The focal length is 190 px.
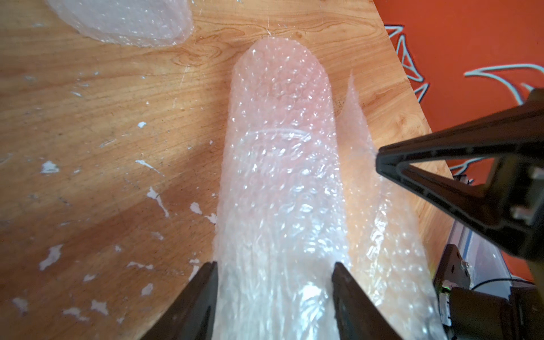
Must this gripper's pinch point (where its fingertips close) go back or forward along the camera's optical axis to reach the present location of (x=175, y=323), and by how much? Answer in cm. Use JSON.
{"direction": "back", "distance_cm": 3.3}

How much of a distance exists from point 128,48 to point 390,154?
19.7 cm

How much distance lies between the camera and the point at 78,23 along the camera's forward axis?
125mm

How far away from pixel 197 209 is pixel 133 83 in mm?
95

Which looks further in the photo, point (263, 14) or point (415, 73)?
point (415, 73)

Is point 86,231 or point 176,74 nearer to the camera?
point 86,231

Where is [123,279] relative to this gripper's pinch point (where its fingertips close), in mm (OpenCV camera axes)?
(-88, 12, 15)

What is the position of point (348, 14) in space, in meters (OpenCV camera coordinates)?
(0.125, -0.239, 0.320)

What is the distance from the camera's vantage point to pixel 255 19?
207mm

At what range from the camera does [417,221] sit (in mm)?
286

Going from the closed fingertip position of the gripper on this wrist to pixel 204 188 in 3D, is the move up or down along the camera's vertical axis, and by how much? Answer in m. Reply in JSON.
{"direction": "up", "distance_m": 0.034}

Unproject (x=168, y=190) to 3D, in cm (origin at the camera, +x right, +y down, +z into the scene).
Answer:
(-7.3, 1.6, 13.1)

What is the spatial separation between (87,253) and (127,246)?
1.8cm

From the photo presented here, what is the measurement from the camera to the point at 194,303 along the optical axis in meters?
0.071

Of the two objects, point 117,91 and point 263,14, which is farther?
point 263,14

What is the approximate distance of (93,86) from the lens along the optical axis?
122 mm

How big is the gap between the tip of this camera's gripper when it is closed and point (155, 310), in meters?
0.080

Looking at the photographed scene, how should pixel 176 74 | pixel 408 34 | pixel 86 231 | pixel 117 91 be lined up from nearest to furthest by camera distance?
pixel 86 231
pixel 117 91
pixel 176 74
pixel 408 34

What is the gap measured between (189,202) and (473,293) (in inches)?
15.53

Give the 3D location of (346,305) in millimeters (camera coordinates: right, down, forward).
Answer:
(29, 52, 75)

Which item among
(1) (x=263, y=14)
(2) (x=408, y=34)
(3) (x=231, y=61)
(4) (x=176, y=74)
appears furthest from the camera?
(2) (x=408, y=34)

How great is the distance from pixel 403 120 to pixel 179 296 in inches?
15.68

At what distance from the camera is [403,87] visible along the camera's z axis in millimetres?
371

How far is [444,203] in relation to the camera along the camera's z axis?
12.9cm

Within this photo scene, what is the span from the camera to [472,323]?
0.249 m

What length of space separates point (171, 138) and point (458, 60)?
21.65 inches

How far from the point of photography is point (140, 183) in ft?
0.405
